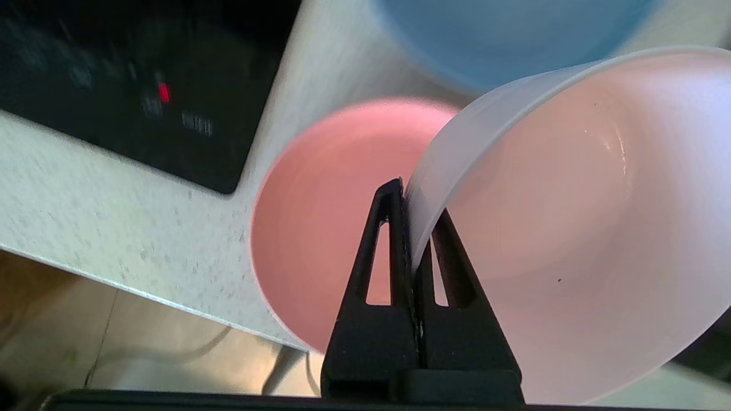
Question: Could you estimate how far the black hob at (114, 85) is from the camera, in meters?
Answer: I'd say 0.259 m.

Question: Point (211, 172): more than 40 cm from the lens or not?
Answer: No

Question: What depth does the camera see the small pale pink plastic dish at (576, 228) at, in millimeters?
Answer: It's about 180 mm away.

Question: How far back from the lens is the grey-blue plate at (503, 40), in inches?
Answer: Maybe 10.1 in.

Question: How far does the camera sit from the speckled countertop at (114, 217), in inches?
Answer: Approximately 11.0 in.

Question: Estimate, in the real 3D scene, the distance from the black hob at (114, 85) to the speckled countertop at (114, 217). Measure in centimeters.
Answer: About 9.7 cm, straight-line.

